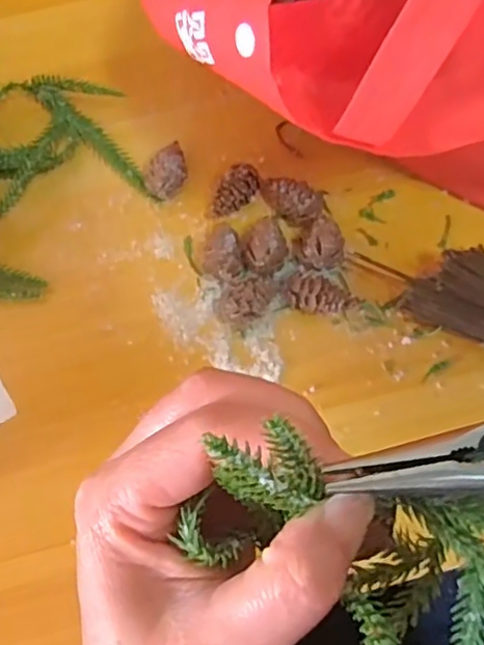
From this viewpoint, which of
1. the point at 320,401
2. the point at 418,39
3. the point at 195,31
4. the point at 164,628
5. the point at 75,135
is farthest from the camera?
the point at 75,135

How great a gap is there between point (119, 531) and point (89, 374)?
0.680ft

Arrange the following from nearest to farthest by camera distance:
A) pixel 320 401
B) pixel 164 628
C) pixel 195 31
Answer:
pixel 164 628
pixel 195 31
pixel 320 401

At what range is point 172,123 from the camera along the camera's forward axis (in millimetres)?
403

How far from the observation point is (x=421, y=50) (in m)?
0.252

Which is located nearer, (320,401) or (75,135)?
(320,401)

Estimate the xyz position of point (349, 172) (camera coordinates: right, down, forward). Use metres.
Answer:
(0.063, -0.089, 0.401)

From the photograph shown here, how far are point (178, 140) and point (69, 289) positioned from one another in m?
0.112

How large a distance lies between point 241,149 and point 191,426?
0.273 meters

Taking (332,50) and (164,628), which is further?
(332,50)

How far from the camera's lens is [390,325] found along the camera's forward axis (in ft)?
1.230

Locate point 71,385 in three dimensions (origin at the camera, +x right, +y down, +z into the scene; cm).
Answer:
(-9.6, 3.5, 36.0)

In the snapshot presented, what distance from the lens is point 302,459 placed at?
149 mm

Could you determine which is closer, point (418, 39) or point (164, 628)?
point (164, 628)

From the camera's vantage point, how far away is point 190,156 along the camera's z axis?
0.399 meters

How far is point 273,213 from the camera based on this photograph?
0.391m

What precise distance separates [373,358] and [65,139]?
0.223m

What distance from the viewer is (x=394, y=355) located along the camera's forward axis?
1.208 ft

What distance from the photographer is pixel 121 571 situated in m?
0.164

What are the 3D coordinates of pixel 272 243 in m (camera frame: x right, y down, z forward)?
(0.016, -0.043, 0.362)

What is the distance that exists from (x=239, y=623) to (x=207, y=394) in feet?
0.186

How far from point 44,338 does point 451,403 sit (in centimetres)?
22.8

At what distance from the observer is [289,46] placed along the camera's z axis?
0.286m
